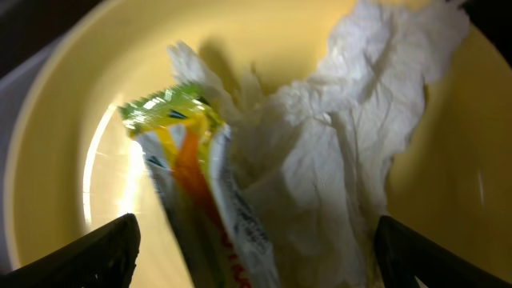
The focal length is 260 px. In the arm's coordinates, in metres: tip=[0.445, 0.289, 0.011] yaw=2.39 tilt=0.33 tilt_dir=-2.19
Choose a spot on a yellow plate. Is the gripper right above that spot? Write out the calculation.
Yellow plate: pixel (77, 180)
Where the gripper would land: (253, 238)
Offset right in the image: about -0.076 m
Offset up in the image: about 0.017 m
Image right, in the arm's axes = (cos(yaw), sin(yaw)) = (cos(2.39), sin(2.39)) = (-0.731, 0.683)
Image up, in the arm's axes = (-sin(yaw), cos(yaw)) = (-0.683, -0.731)
Move = offset right * image right + offset up * image up = -0.076 * (-0.731, 0.683) + 0.017 * (-0.683, -0.731) = (0.044, -0.064) m
New position = tip + move = (0.445, 0.289) + (0.044, -0.064) = (0.489, 0.225) m
Length of the move = sqrt(0.044^2 + (-0.064)^2) = 0.078 m
Lined up (within 0.02 m)? 0.078 >= 0.02, so no
